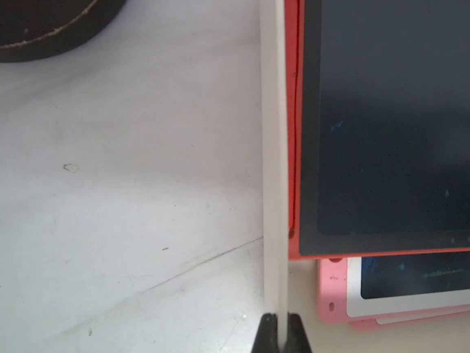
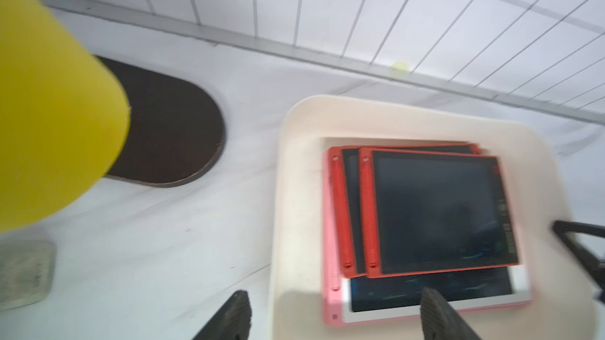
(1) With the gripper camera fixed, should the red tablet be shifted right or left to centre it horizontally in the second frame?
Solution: Left.
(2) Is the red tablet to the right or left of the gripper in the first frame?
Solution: Right.
